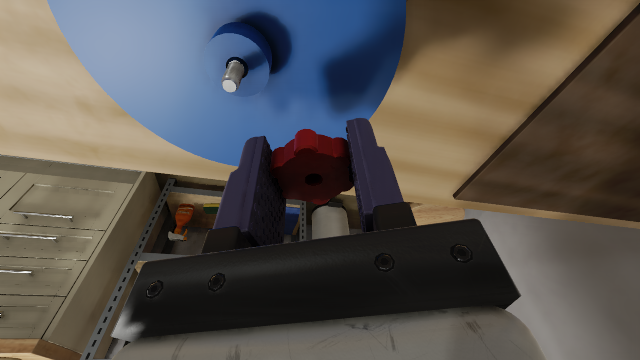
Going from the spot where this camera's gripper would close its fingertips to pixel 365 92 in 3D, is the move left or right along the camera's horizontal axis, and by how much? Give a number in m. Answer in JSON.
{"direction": "right", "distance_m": 0.032}

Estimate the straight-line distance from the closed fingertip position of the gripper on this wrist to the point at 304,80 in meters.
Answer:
0.05

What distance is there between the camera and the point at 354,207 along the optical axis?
1743 mm

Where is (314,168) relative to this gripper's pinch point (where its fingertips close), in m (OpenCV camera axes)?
(0.001, 0.007, -0.017)

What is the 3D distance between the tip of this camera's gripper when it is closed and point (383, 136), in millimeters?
143

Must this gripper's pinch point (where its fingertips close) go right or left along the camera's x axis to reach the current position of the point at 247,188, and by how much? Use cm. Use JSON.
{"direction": "left", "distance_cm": 2.4}

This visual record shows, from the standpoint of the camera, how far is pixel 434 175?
300 millimetres

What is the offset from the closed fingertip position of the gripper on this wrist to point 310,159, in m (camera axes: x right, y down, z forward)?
(-0.001, 0.003, -0.021)

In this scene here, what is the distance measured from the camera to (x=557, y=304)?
80.1 centimetres

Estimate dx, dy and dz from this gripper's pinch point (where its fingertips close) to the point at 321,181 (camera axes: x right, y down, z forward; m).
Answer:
(0.004, 0.013, -0.009)

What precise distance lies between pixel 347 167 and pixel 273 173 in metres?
0.03

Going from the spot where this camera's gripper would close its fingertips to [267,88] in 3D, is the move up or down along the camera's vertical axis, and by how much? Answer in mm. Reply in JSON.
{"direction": "up", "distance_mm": 44}

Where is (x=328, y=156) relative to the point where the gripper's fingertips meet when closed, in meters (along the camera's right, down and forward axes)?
(0.007, 0.002, -0.022)

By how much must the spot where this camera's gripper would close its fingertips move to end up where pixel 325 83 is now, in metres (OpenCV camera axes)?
(0.007, -0.046, 0.022)

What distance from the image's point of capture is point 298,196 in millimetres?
128

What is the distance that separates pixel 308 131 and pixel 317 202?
0.04 m

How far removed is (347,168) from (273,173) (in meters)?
0.03

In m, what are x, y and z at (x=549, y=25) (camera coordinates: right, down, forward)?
(0.167, -0.112, 0.184)

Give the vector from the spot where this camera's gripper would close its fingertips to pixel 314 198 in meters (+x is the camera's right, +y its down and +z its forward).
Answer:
(0.001, 0.022, -0.001)

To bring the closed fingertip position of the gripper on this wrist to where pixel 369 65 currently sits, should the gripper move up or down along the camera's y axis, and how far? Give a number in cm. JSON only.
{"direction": "up", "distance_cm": 5.4}
